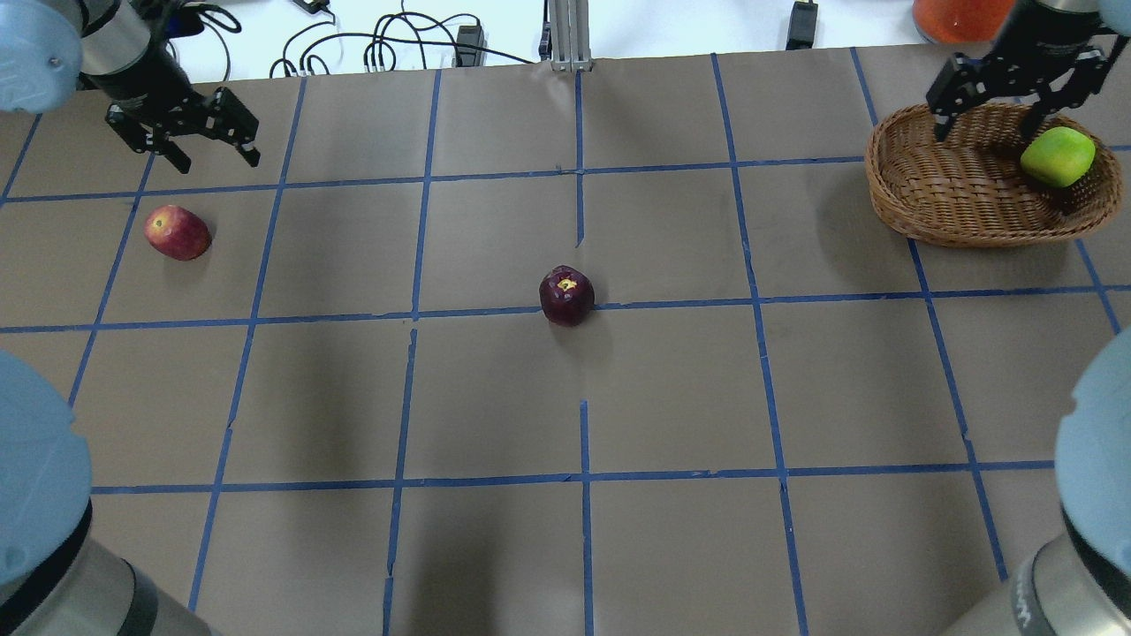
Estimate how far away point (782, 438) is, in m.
0.795
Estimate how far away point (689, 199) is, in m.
0.948
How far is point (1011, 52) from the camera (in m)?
0.580
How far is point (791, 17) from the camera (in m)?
1.202
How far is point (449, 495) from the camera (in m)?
0.783
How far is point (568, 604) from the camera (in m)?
0.723
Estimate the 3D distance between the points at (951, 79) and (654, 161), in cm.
44.2
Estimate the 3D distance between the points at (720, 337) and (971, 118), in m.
0.510
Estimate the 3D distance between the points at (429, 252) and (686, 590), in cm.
58.8
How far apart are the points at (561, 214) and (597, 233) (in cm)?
6.4
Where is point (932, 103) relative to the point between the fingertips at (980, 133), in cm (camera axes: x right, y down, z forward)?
-7.9, -1.9, -4.2
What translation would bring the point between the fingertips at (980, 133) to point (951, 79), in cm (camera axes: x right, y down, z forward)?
-7.8, -3.2, -7.3
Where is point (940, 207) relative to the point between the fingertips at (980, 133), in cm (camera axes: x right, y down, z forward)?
8.0, 4.5, 20.8
